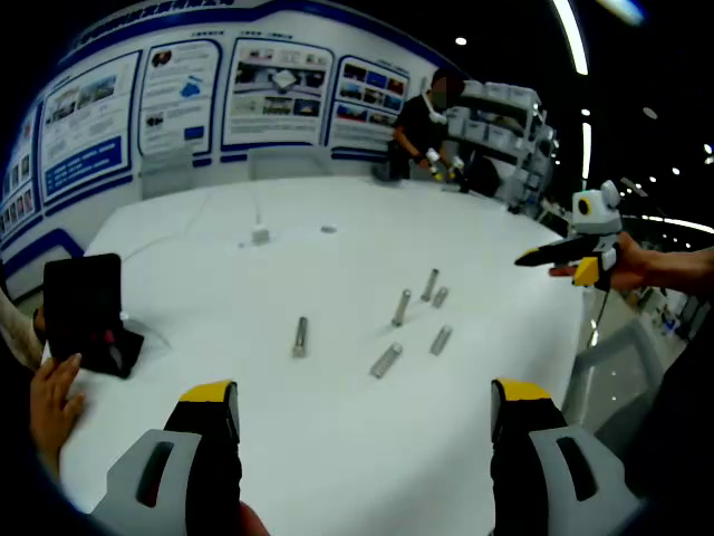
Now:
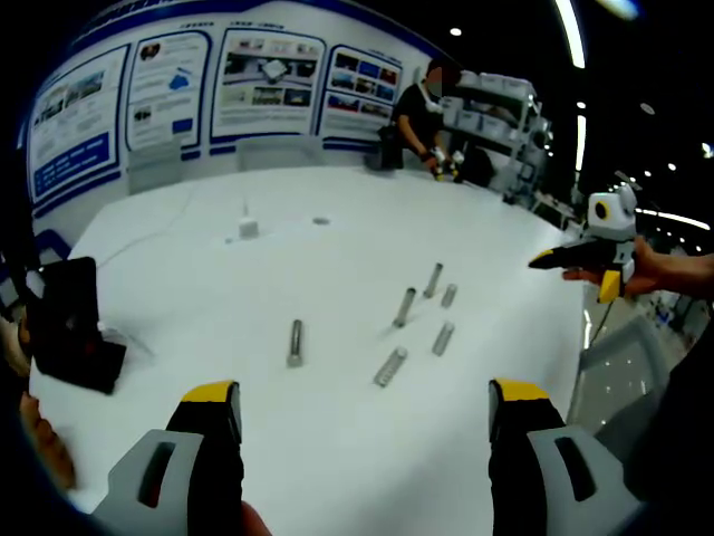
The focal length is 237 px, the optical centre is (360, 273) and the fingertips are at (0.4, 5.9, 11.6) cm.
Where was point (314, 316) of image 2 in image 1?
[317, 314]
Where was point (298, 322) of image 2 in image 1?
[303, 319]
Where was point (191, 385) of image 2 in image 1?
[191, 384]
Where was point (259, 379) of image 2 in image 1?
[264, 368]
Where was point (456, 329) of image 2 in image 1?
[454, 331]
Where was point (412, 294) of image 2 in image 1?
[407, 295]
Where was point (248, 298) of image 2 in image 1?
[257, 298]
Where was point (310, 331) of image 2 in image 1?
[313, 327]
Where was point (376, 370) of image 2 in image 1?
[373, 362]
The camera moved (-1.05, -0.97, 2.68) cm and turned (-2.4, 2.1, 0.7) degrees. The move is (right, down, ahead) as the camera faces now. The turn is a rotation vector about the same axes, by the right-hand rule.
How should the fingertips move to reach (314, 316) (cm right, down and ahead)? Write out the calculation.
Match in image 1: (317, 314)
Lens distortion: small
Corrected for the turn = (317, 314) rotated by (2.4, -2.1, -0.7) degrees = (309, 305)
Shift in y = 305 − 316 = -11 px
Pixels from centre = 305 − 273 = 32 px
Depth = (focal length × move down − pixels from centre × move ahead) / shift = (237 × (-0.97) − 32 × 2.68) / (-11) = (-229.89 − 85.76) / (-11) = -315.65 / (-11) = 28.7 cm
Right of the camera ≈ -5.8 cm
Down from the camera ≈ 5.3 cm
From the fingertips = (right, down, depth) − fingertips = (-5.8, 5.3, 28.7) − (0.4, 5.9, 11.6) = (-6.2, -0.6, 17.1) cm
Would closing now pinch that exact spot? no
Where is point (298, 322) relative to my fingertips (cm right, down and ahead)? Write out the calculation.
Match in image 1: (303, 319)
Lens distortion: small
Corrected for the turn = (303, 319) rotated by (2.4, -2.1, -0.7) degrees = (295, 310)
Shift in y = 310 − 322 = -12 px
Pixels from centre = 310 − 273 = 37 px
Depth = (focal length × move down − pixels from centre × move ahead) / shift = (237 × (-0.97) − 37 × 2.68) / (-12) = (-229.89 − 99.16) / (-12) = -329.05 / (-12) = 27.4 cm
Right of the camera ≈ -7.5 cm
Down from the camera ≈ 5.8 cm
From the fingertips = (right, down, depth) − fingertips = (-7.5, 5.8, 27.4) − (0.4, 5.9, 11.6) = (-7.9, -0.1, 15.8) cm
Would closing now pinch that exact spot? no
